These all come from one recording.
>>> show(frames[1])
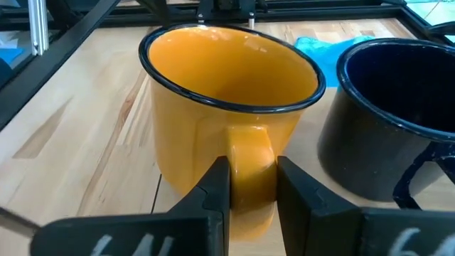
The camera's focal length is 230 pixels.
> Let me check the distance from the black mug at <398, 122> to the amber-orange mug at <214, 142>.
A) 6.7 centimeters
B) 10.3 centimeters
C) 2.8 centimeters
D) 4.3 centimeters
B
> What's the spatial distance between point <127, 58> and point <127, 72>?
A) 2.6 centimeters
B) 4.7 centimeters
B
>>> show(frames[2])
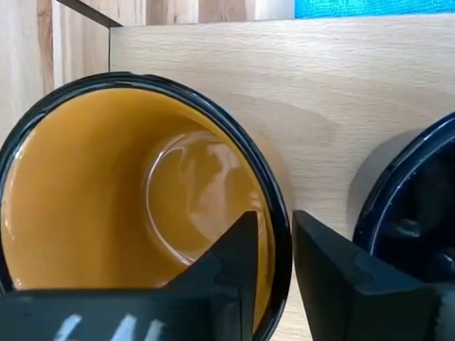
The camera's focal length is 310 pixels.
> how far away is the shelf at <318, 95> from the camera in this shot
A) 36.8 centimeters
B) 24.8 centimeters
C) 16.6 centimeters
C
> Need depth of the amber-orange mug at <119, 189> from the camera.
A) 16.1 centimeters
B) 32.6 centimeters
A
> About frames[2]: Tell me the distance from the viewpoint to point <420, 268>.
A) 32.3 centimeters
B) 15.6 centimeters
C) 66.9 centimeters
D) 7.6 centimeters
B
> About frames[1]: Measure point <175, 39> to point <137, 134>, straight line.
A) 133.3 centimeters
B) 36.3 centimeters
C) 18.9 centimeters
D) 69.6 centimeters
C
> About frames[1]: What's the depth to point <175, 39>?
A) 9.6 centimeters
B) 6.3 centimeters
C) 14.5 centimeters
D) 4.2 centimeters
C
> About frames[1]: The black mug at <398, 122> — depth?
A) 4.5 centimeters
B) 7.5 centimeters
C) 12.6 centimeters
C
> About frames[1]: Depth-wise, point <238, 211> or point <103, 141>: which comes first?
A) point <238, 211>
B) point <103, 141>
A
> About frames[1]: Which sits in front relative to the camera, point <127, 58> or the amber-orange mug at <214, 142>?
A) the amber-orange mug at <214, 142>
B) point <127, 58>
A
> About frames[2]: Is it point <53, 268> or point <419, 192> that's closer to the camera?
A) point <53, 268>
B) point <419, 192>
A
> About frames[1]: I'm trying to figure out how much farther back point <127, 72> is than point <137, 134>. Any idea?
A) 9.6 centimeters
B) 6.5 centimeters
A
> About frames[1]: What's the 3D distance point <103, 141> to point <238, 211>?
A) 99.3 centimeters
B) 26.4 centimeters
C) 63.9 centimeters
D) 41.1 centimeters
B
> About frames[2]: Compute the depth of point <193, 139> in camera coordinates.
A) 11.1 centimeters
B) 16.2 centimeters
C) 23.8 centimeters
B
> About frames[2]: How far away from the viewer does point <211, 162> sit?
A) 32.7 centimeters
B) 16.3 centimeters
B
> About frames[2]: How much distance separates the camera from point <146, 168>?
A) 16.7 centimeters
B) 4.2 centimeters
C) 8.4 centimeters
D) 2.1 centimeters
A
